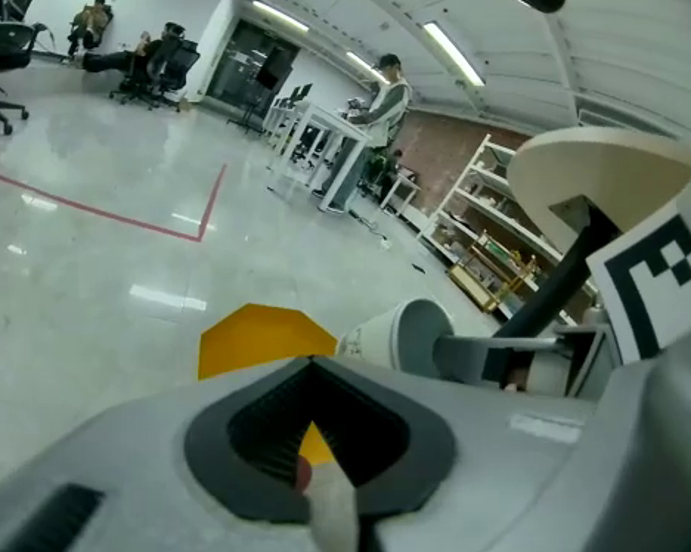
I'm wondering how far the spot at pixel (378, 282) is from the spot at pixel (161, 275). Report lengths in centimeters. -> I get 114 centimeters.
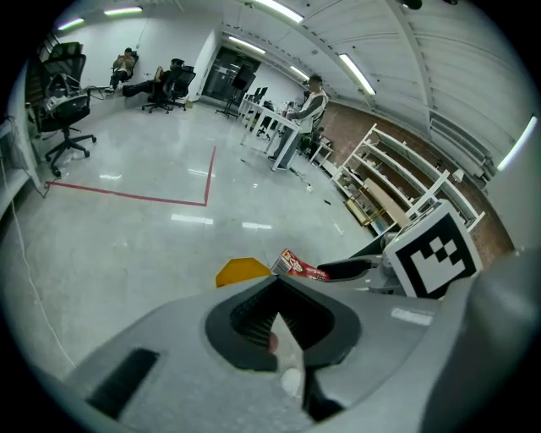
I'm wondering how far the spot at pixel (313, 236) is from the spot at pixel (368, 160). Report lengths in centimeters. -> I get 295 centimeters.
